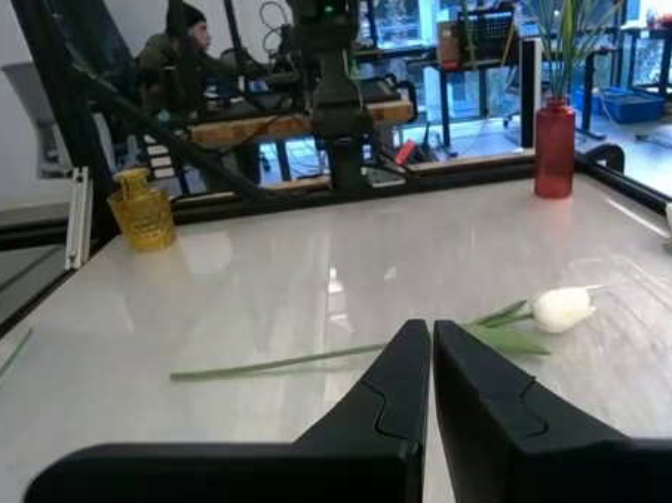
> From the camera's view, which side of the broad green leaf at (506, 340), right or left, is farther from the gripper?
right
> In the camera's view, would moving the gripper a little to the right bring it sideways nearer to the broad green leaf?
yes
